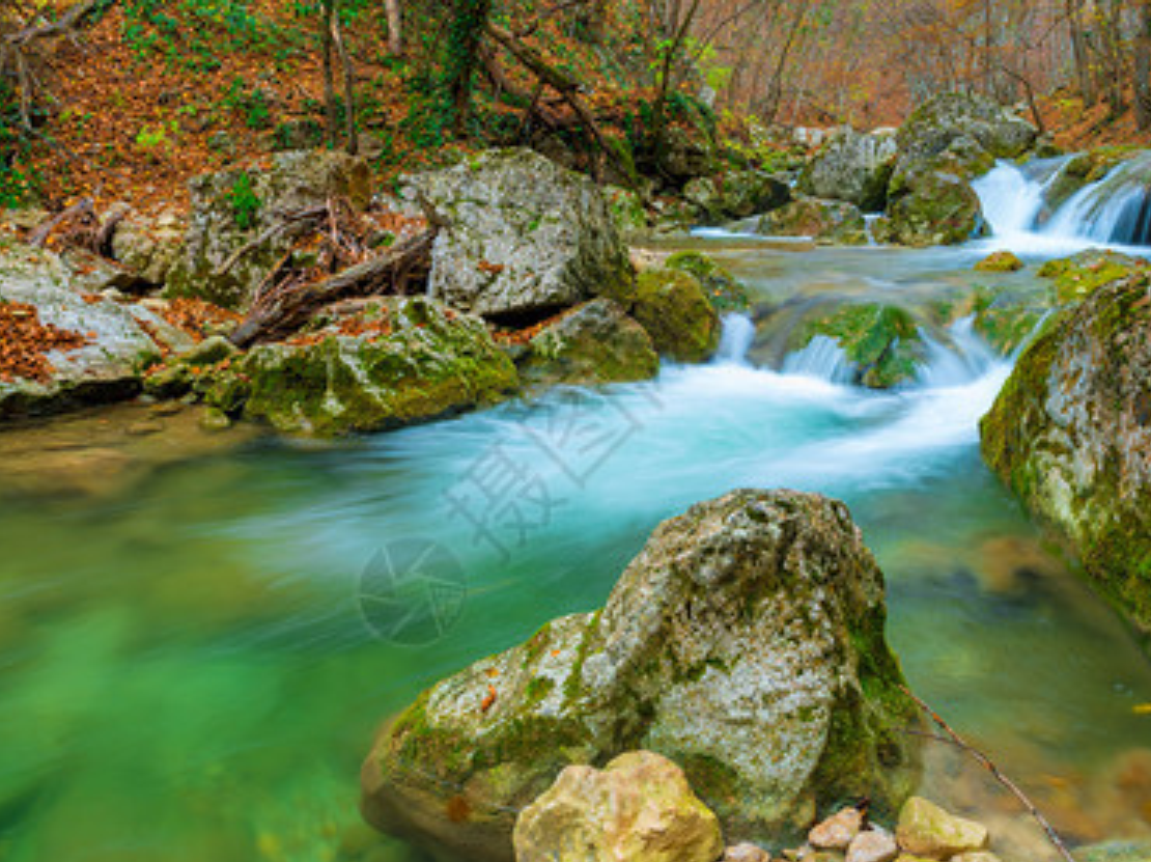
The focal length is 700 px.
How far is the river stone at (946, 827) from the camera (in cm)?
203.9
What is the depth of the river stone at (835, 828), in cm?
207.2
